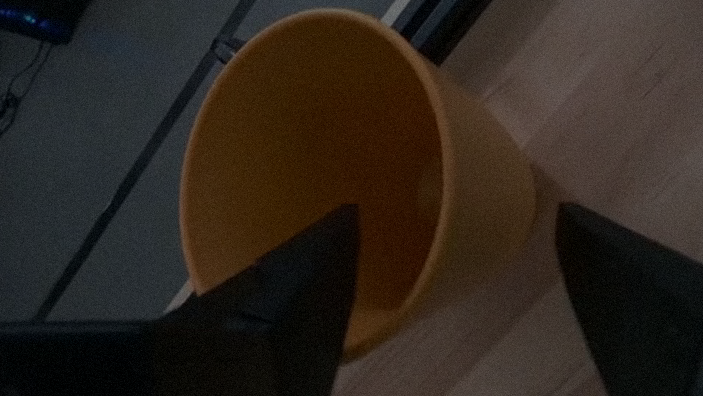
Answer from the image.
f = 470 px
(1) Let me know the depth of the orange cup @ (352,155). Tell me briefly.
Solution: 16.0 cm.
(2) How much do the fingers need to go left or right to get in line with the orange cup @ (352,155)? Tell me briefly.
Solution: Probably 3.4 cm to the left.
